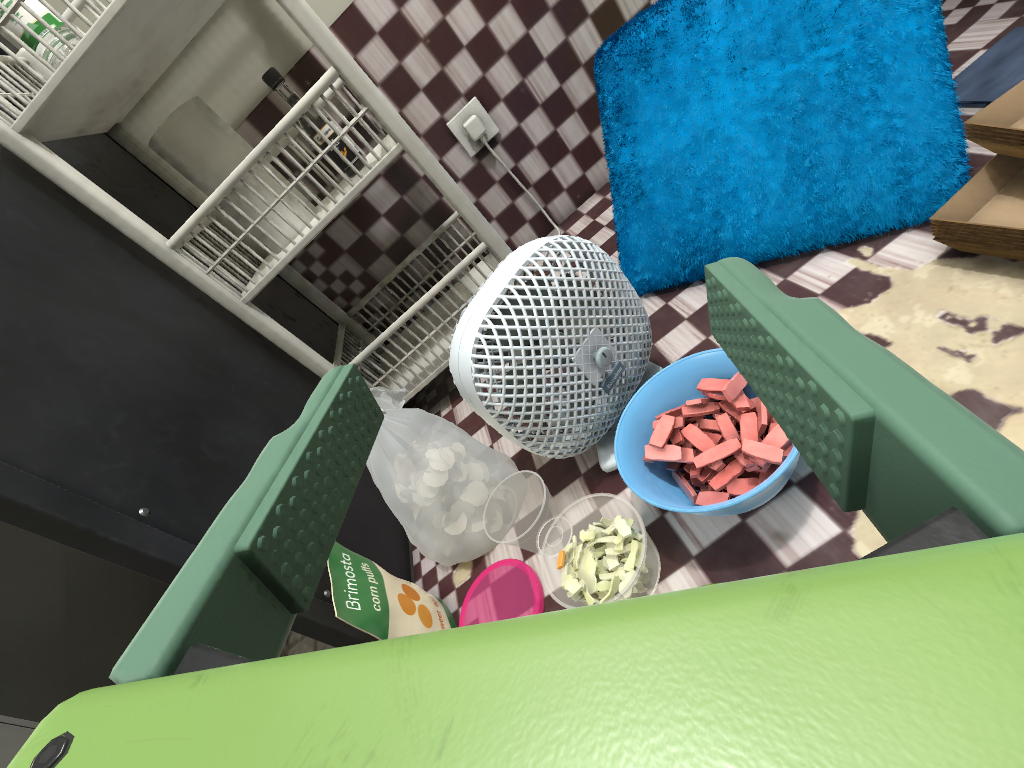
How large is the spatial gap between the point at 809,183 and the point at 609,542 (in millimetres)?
496

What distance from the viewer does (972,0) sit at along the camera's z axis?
0.733m

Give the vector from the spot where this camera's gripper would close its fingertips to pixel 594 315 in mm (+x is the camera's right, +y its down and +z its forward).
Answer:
(87, -66, 392)

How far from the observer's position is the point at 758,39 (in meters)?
0.608

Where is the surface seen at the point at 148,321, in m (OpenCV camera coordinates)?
(-0.492, -0.085, 0.654)

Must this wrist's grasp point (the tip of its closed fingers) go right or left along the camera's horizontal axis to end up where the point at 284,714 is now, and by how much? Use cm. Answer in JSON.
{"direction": "left", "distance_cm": 2.7}

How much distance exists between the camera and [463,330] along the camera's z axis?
21.05 inches

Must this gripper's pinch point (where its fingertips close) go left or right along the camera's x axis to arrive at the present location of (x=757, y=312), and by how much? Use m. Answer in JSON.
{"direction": "right", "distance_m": 0.048}

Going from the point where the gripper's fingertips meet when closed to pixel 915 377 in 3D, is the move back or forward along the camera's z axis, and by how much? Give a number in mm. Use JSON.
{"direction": "back", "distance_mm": 71}

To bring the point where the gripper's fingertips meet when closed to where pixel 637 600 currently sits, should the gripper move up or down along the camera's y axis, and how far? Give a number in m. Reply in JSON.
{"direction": "down", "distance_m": 0.032}

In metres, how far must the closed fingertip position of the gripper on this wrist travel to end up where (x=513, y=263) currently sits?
0.418

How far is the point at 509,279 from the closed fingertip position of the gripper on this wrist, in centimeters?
39.5

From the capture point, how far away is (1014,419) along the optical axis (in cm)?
39.4

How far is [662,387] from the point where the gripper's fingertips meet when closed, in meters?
0.446

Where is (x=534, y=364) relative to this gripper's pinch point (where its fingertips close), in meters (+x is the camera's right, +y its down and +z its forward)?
(0.019, -0.010, 0.363)

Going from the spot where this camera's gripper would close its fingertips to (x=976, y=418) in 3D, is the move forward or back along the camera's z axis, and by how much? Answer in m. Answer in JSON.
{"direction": "back", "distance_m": 0.080}

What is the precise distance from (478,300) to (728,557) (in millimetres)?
368

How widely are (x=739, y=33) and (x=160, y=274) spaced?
890 mm

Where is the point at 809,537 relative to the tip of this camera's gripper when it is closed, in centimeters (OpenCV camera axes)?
(26.3, 14.9, 29.0)

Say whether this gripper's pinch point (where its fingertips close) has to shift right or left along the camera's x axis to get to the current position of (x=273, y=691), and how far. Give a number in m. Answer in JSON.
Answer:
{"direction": "left", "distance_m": 0.029}
